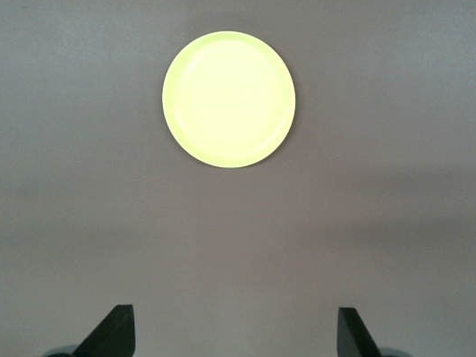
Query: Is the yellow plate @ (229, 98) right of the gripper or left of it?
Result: Left!
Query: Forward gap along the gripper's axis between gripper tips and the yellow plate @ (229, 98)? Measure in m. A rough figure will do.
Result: The yellow plate @ (229, 98): 0.35 metres.
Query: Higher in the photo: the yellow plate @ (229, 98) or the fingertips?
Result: In the photo, the yellow plate @ (229, 98) appears higher than the fingertips.
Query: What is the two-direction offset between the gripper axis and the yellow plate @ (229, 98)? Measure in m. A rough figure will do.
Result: Shift 0.03 metres to the left and 0.15 metres up.
